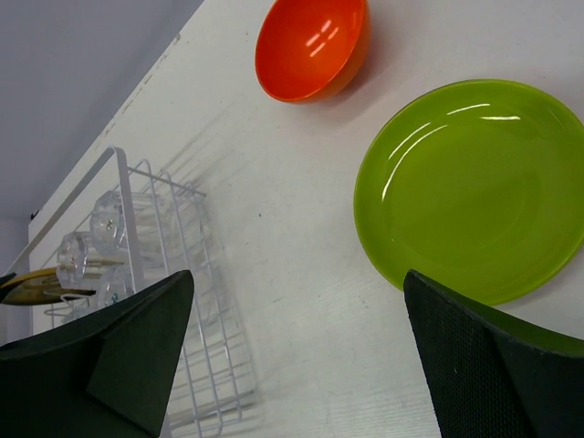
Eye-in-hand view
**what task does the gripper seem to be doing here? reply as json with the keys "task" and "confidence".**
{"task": "moving dishes between the table and a wire rack", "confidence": "medium"}

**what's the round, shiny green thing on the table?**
it's a green plate.

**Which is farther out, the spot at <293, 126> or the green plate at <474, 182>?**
The spot at <293, 126>.

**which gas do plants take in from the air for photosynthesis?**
carbon dioxide

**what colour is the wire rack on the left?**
the wire rack is white.

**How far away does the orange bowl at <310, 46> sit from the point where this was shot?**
0.332 m.

